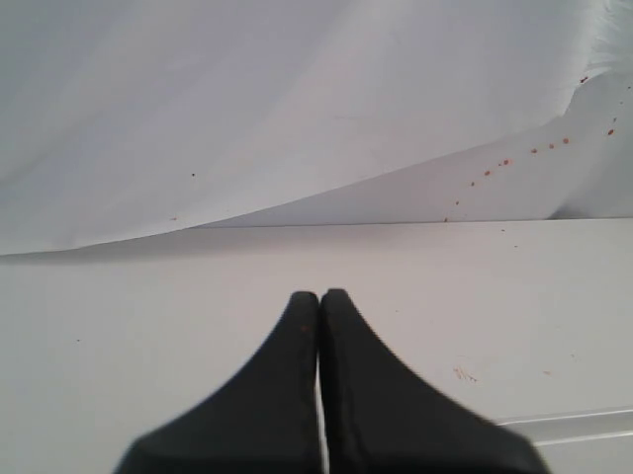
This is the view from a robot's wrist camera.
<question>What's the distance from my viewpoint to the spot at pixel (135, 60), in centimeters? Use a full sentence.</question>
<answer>The distance from the camera to the spot at pixel (135, 60) is 55.0 cm.</answer>
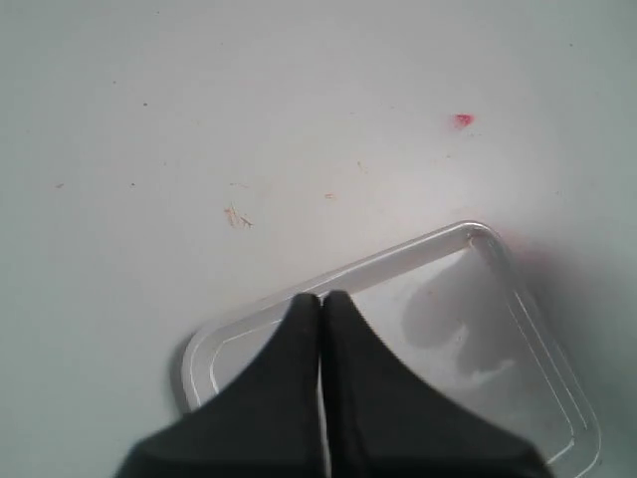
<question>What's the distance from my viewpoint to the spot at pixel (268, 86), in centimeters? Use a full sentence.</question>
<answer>The distance from the camera to the spot at pixel (268, 86) is 40.6 cm.</answer>
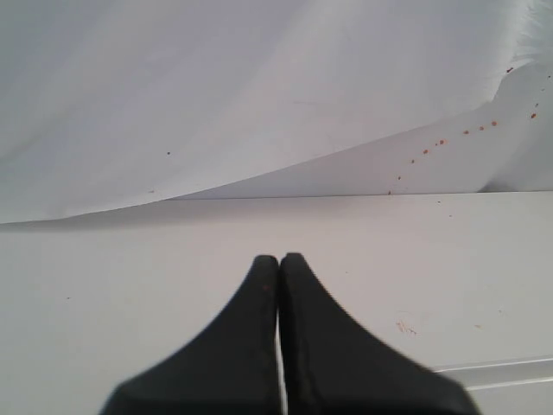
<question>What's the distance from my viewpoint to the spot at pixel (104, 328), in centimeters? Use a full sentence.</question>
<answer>The distance from the camera to the spot at pixel (104, 328) is 43.8 cm.</answer>
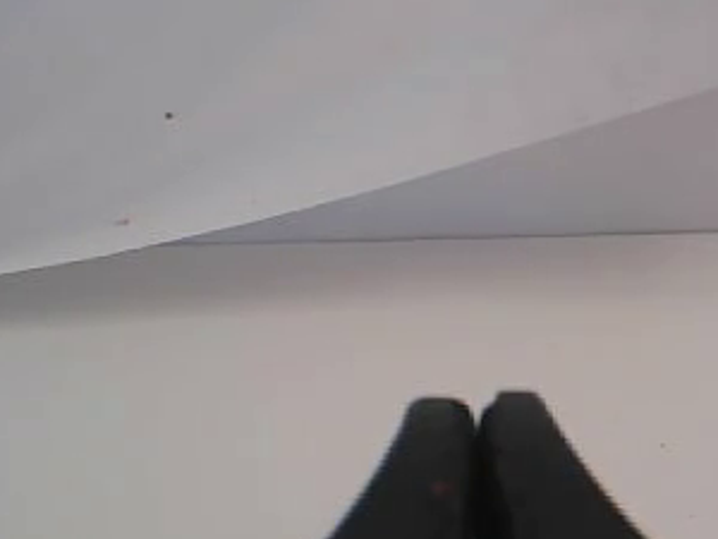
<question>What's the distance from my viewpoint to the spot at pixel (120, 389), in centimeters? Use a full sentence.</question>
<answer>The distance from the camera to the spot at pixel (120, 389) is 58.8 cm.</answer>
